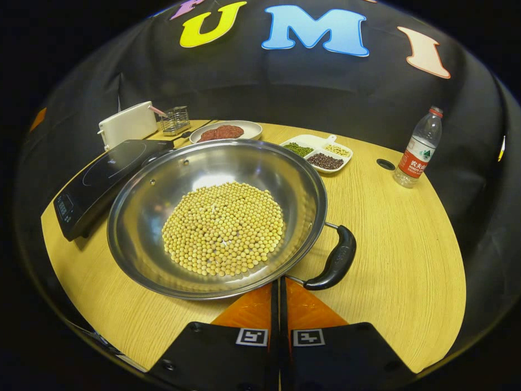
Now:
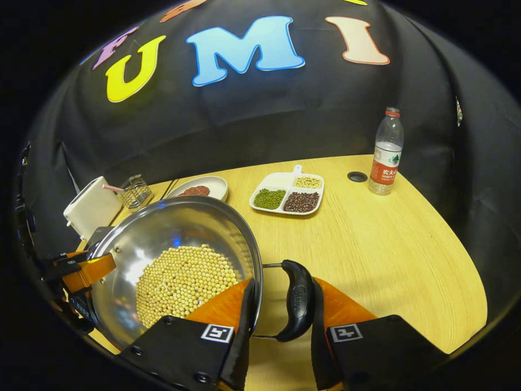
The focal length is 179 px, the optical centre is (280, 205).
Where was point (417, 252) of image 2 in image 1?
[418, 244]
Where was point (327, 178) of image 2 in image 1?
[356, 154]
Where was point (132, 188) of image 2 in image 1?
[173, 116]
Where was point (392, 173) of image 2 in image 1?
[419, 166]
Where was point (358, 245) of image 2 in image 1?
[363, 214]
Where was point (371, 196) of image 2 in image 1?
[392, 183]
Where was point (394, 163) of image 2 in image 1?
[424, 157]
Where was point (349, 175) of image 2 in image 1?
[378, 160]
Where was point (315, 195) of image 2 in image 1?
[339, 161]
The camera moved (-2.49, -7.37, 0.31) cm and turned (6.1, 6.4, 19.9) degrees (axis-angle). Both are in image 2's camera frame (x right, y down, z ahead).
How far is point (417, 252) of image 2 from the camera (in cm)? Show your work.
Same point in image 1: (418, 244)
Lens distortion: too large to triangulate
Estimated depth ≈ 23.8 cm
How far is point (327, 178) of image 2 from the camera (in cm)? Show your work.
Same point in image 1: (356, 154)
Lens distortion: too large to triangulate
Estimated depth ≈ 47.2 cm
